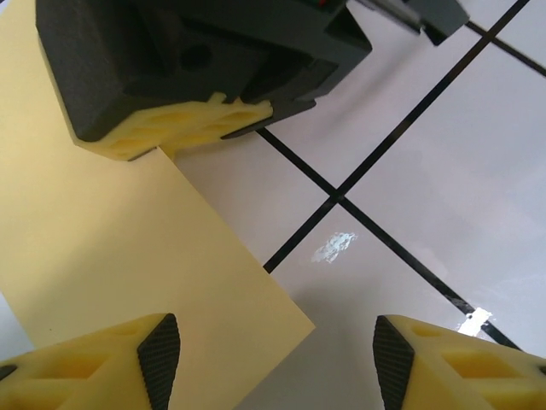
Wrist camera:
the spot at pixel (217, 83) distance from lens: 7.0 centimeters
the spot at pixel (471, 145) camera distance: 13.7 centimeters
depth of the spot at pixel (392, 249): 13.0 centimeters
the spot at pixel (333, 36) z distance from camera: 6.8 centimeters
the spot at pixel (298, 94) distance from lens: 8.6 centimeters
farther from lens, the spot at pixel (522, 44) or the spot at pixel (171, 370): The spot at pixel (522, 44)
the spot at pixel (392, 249) ↔ the spot at pixel (217, 83) distance: 9.4 centimeters
